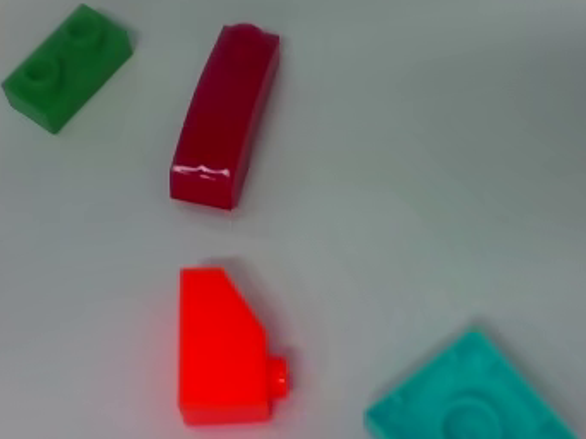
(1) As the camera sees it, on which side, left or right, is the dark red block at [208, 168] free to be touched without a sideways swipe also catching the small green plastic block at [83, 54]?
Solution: right
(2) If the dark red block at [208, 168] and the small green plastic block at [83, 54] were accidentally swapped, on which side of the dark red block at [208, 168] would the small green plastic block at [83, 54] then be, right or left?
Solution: right
